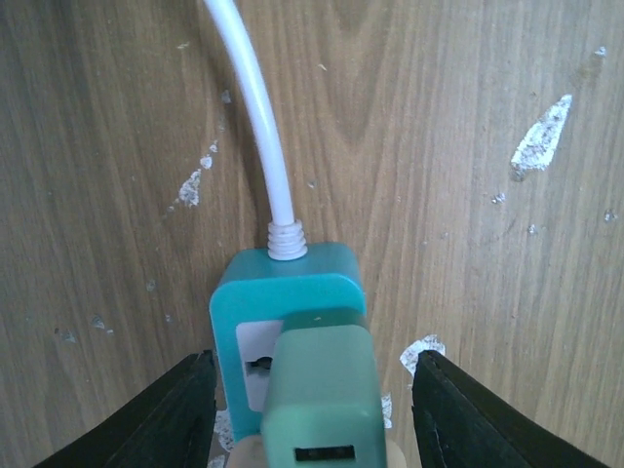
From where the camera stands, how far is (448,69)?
0.416ft

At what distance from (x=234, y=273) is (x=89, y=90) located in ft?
0.269

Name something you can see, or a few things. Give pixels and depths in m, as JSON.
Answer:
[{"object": "teal socket block", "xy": [285, 289], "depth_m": 0.116}, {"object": "green plug", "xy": [319, 398], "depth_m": 0.078}]

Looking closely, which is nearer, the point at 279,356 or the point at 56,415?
the point at 279,356

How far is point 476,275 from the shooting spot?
5.77 inches

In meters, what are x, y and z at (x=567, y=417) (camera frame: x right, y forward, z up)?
(0.111, 0.163, -0.078)

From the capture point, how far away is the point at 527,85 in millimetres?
128

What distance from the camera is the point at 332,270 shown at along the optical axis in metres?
0.117

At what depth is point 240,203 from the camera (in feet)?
0.462

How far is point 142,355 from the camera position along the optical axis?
0.523ft

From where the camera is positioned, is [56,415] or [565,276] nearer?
[565,276]

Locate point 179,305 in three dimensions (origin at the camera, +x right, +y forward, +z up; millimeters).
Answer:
(-52, 153, -27)

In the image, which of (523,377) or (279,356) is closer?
(279,356)

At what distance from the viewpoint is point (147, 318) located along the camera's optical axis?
0.155m

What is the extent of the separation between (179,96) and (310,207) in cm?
5.9

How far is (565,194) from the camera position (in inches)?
5.41

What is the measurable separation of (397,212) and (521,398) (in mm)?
99

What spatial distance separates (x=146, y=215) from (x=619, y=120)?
17.1 cm
